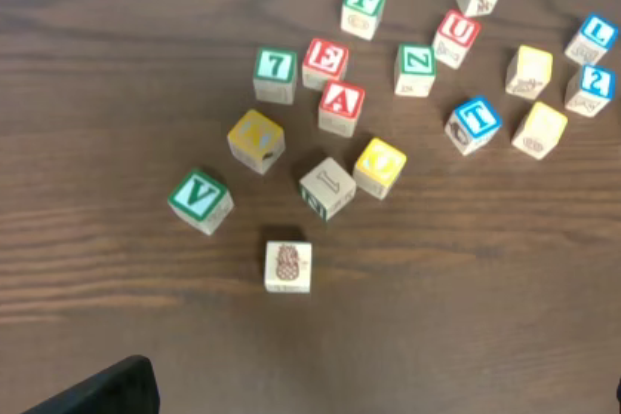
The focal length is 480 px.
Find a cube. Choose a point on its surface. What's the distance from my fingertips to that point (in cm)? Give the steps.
Where the fingertips would meet: at (379, 384), depth ≈ 9.5 cm
Cube: at (383, 161), depth ≈ 36.0 cm
Forward = object depth − fingertip depth = 36.0 − 9.5 = 26.5 cm
Right of the fingertips ≈ 0.0 cm
Down from the fingertips ≈ -7.3 cm
Straight-line distance = √(forward² + right² + down²) = √(26.5² + 0.0² + (-7.3)²) = 27.5 cm
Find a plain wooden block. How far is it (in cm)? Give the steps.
Pixel: (286, 253)
Edge pixels: (288, 242), (288, 291)
Apparent size = 291 − 242 = 49 px
Physical size ≈ 3.3 cm
Depth = focal length × physical size ÷ apparent size = 480 × 3.3 ÷ 49 = 32.3 cm
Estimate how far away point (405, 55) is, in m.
0.395
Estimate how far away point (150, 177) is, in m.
0.360
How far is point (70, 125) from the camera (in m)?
0.365
